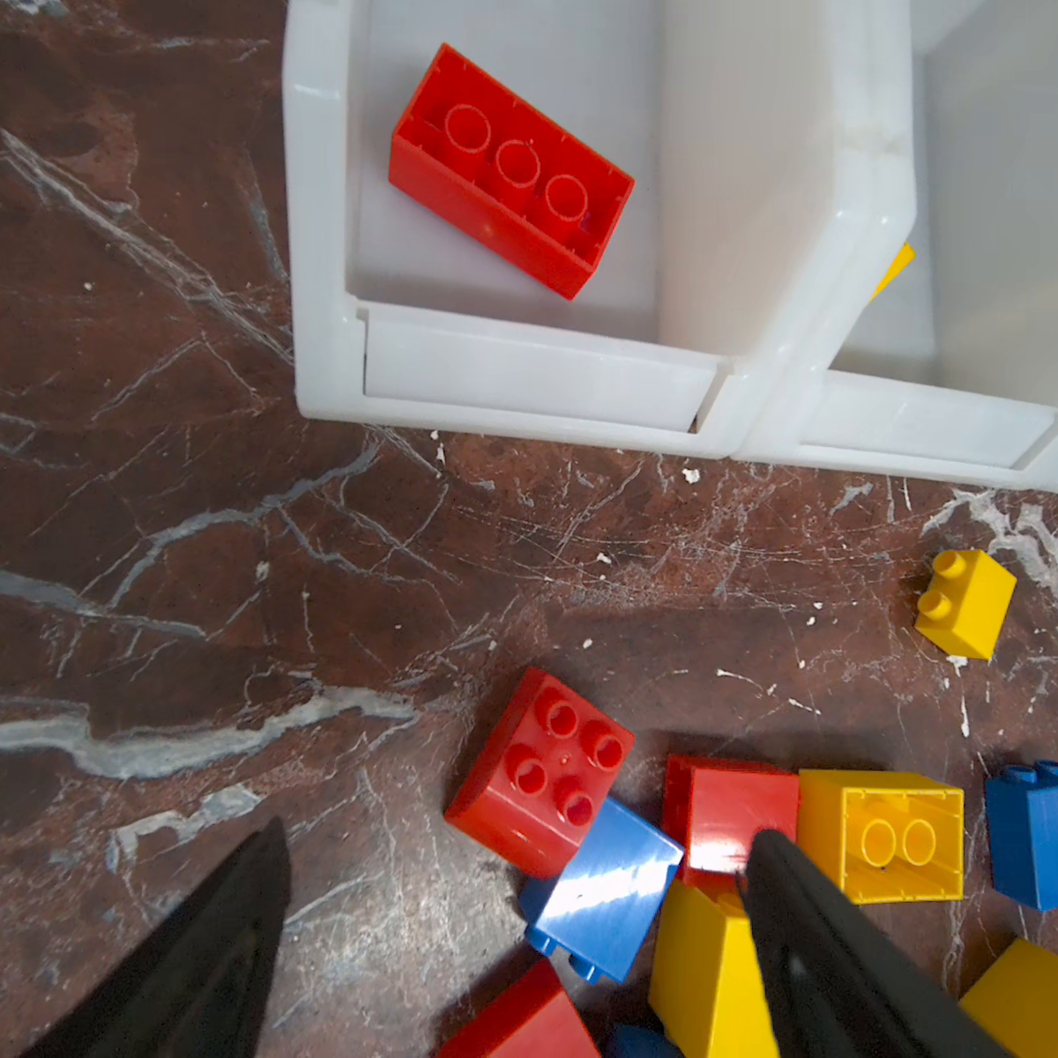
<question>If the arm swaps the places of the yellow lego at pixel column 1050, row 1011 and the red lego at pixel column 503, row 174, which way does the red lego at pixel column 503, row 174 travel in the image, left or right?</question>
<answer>right</answer>
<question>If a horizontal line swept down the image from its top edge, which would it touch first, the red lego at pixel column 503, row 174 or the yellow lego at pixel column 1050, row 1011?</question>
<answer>the red lego</answer>
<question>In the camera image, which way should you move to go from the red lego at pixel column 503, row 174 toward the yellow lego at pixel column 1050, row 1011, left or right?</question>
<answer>right</answer>
